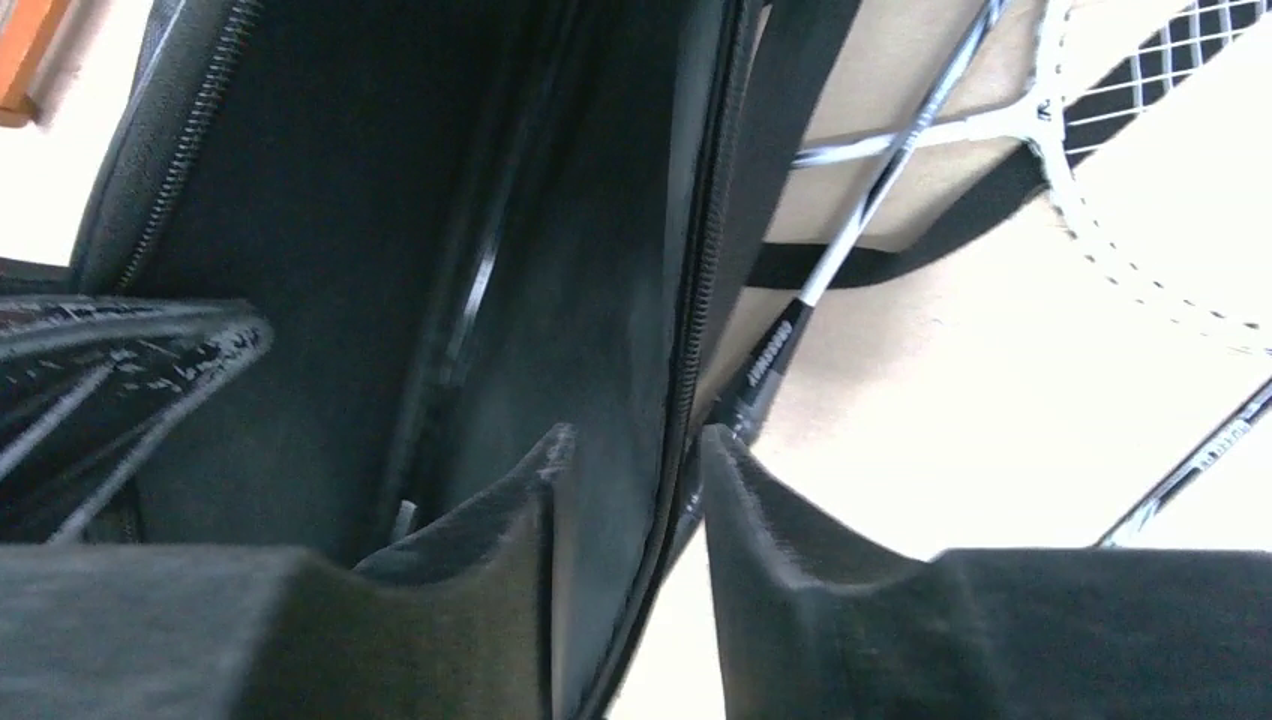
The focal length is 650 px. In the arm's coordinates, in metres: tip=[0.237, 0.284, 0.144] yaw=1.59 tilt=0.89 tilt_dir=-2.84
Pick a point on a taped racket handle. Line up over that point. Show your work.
Taped racket handle: at (744, 404)
Going straight down, the gripper lands at: (740, 394)
Offset right in the image ≈ 0.002 m
Offset up in the image ≈ -0.004 m
Image right, in the arm's axes = (cos(yaw), sin(yaw)) = (cos(1.59), sin(1.59)) = (-0.019, 1.000)
Image up, in the arm's axes = (-sin(yaw), cos(yaw)) = (-1.000, -0.019)
Move = offset right × image right + offset up × image up = 0.002 × (-0.019, 1.000) + (-0.004) × (-1.000, -0.019) = (0.004, 0.002) m
Target = tip + move = (0.237, 0.284) + (0.004, 0.002) = (0.241, 0.286) m
Length of the move = √(0.004² + 0.002²) = 0.004 m
Lined up to begin with (within 0.02 m)? 0.004 < 0.02, so yes
